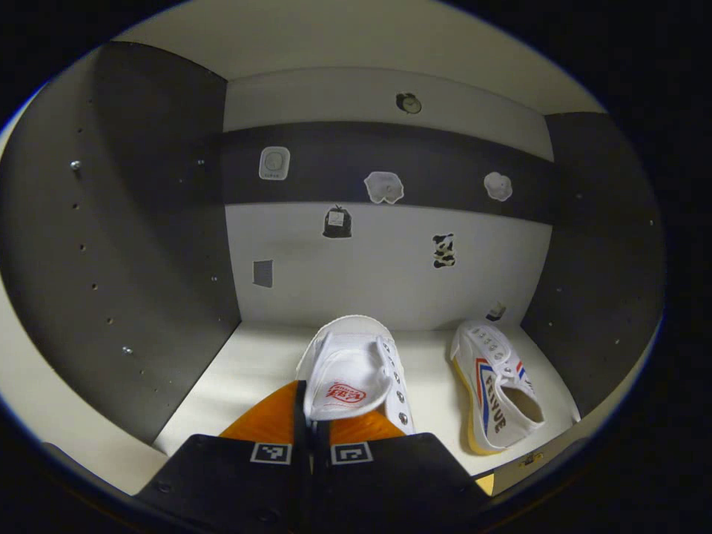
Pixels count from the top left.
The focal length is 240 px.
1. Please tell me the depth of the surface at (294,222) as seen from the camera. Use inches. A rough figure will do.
10 in
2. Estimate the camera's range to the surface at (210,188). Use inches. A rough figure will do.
9 in
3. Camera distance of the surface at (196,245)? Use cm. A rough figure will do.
21 cm
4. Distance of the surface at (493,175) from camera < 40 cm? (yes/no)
yes
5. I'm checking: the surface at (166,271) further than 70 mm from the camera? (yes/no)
yes
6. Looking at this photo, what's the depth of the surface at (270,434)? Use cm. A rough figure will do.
7 cm
